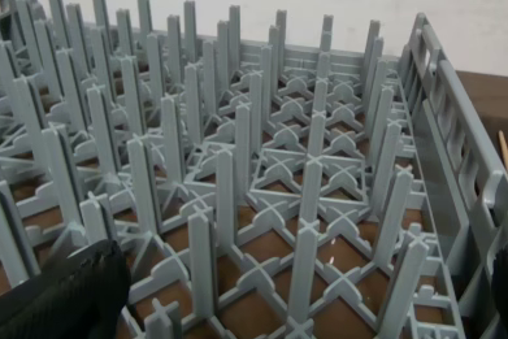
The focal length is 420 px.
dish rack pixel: [264, 182]
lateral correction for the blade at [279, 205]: Not in view.
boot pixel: Not in this picture.
